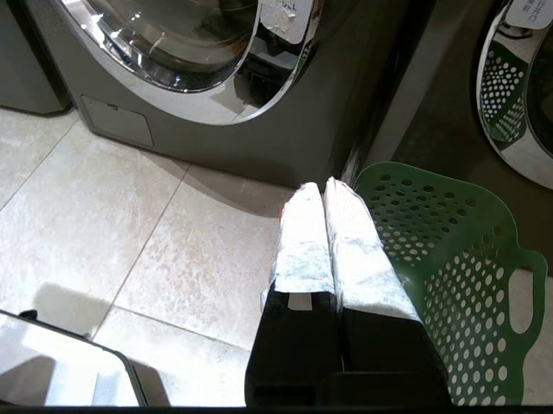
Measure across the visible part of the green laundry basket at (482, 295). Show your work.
Actual size ≈ 34.0 cm
Edges: (425, 170), (523, 383)
Size in pixels = √((523 − 425)² + (383 − 170)²) = 234 px
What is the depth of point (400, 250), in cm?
80.9
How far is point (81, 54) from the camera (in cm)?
72.3
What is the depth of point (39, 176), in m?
0.873
